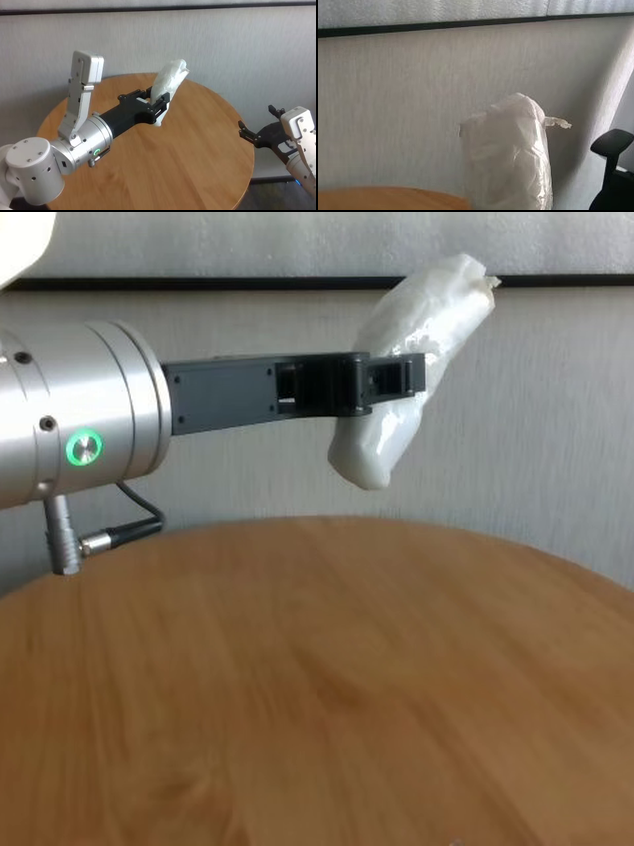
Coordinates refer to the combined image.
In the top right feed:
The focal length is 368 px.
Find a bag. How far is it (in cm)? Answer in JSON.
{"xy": [507, 191], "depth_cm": 16.6}
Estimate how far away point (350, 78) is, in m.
0.542
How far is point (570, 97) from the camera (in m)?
1.109
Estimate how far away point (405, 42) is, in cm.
58.9
